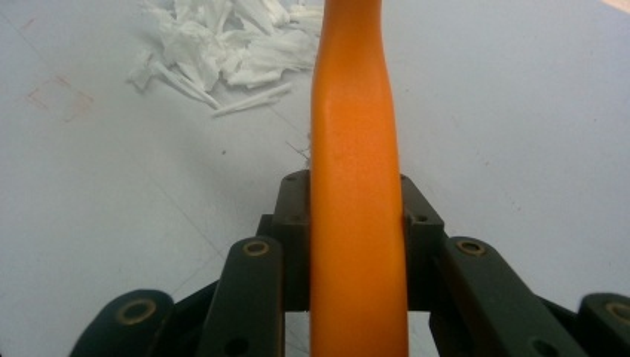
**Find out if the point at (596, 109) is farther than 10cm from the camera**
yes

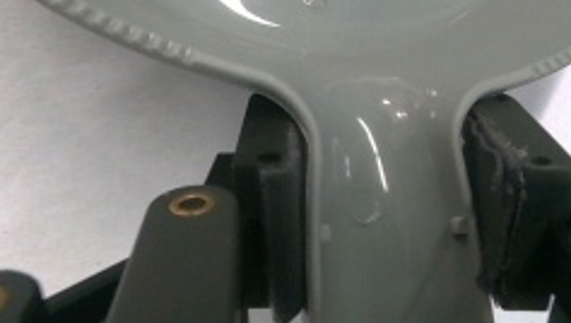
**Find out if the point at (504, 44) is farther than 7cm from the camera**
yes

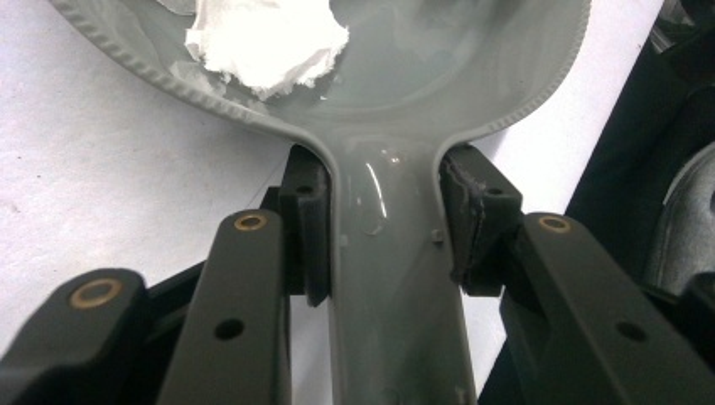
**Find out if the point at (365, 41) is farther than 20cm from the camera**
no

